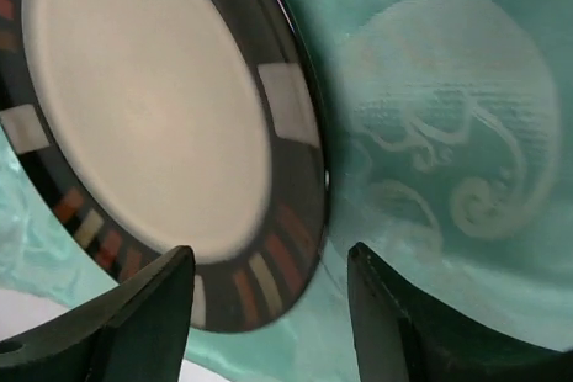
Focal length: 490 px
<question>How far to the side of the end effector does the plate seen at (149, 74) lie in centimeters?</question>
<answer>Left: 5 centimetres.</answer>
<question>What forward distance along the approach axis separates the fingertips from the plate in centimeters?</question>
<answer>9 centimetres.</answer>
